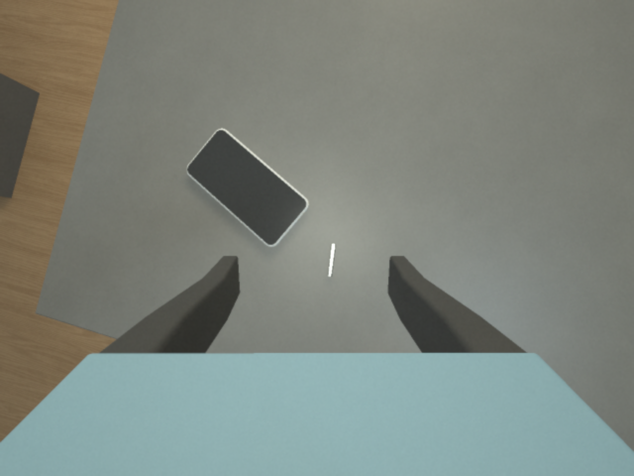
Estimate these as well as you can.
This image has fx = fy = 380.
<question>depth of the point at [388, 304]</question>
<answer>0.442 m.</answer>
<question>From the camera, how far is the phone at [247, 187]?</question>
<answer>The phone at [247, 187] sits about 0.466 m away.</answer>
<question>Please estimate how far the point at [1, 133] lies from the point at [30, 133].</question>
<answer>~0.095 m</answer>
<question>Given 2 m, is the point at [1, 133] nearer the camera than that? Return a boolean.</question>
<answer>True</answer>
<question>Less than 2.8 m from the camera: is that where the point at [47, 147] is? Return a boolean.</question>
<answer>True</answer>
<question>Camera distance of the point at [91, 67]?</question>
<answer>I'd say 1.237 m.</answer>
